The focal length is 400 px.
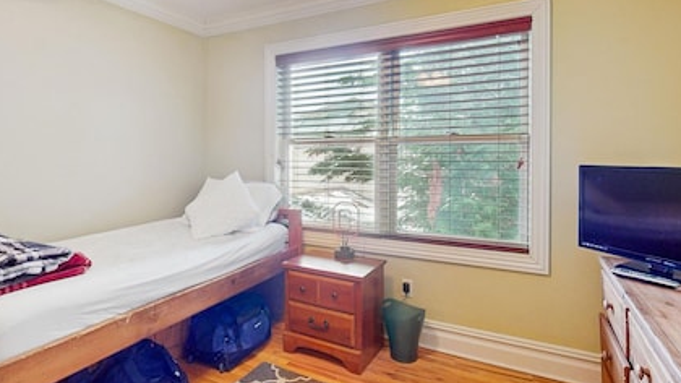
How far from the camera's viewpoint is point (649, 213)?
1.83 m

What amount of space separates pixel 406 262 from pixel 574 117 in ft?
4.31

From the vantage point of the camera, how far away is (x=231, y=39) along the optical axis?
3.28 m

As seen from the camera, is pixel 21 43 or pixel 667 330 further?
pixel 21 43

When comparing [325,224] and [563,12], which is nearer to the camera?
[563,12]

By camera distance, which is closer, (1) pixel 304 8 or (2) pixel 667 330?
(2) pixel 667 330

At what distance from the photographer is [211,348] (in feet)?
7.83

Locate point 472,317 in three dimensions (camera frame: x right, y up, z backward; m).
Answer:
(0.80, -0.76, -2.65)

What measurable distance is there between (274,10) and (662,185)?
2604 mm

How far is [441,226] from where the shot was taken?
2731 millimetres

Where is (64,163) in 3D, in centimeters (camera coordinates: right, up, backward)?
(-174, 18, -235)

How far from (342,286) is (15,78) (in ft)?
7.31

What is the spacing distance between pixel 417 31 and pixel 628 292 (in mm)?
1842

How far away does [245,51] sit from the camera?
10.6ft

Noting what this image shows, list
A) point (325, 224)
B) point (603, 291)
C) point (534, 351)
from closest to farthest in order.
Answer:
point (603, 291), point (534, 351), point (325, 224)

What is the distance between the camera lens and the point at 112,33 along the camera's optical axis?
2581 millimetres

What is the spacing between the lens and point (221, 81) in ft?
11.0

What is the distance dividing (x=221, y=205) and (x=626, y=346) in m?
2.24

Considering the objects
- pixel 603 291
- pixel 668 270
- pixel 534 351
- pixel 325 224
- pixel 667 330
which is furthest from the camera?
pixel 325 224

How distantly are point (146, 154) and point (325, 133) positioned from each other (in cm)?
138

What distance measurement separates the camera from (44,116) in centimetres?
222

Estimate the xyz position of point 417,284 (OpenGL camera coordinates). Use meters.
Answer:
(0.49, -0.60, -2.78)

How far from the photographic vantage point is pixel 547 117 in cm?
238
